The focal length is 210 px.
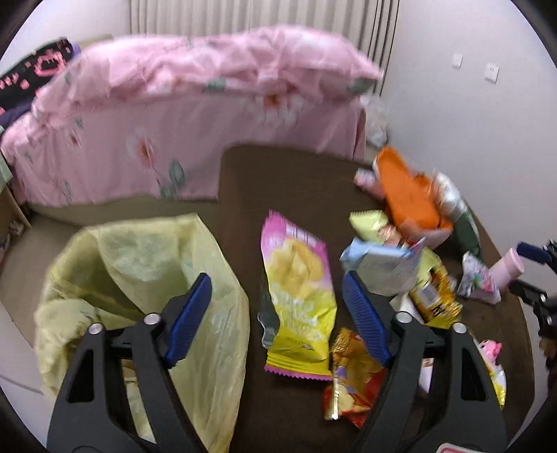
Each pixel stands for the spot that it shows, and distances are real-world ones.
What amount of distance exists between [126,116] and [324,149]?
0.444 meters

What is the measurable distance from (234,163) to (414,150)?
1.443 meters

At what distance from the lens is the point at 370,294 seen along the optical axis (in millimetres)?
86

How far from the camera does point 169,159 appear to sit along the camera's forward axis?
428 millimetres

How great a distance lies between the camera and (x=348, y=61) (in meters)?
0.250

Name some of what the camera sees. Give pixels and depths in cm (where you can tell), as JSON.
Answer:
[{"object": "yellow trash bag", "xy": [139, 279], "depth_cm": 17.0}, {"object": "brown table", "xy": [292, 174], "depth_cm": 27.5}, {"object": "red-and-gold wrapper", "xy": [352, 380], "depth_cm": 9.6}, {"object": "pink-and-yellow snack bag", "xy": [298, 296]}]

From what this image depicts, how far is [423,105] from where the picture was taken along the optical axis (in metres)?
1.029

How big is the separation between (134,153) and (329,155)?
0.448 meters

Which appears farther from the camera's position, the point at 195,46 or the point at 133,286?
the point at 195,46

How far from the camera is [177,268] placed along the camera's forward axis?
174mm

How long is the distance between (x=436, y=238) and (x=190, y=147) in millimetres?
454

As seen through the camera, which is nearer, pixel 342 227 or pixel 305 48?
pixel 342 227

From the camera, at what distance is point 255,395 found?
0.321 feet

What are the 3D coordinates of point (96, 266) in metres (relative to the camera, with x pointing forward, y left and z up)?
(0.180, 0.210, -0.051)

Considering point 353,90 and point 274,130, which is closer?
point 353,90

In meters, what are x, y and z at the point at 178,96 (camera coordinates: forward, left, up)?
(0.328, 0.188, 0.242)

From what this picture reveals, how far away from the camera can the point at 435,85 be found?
850mm

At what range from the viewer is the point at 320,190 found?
0.262 meters
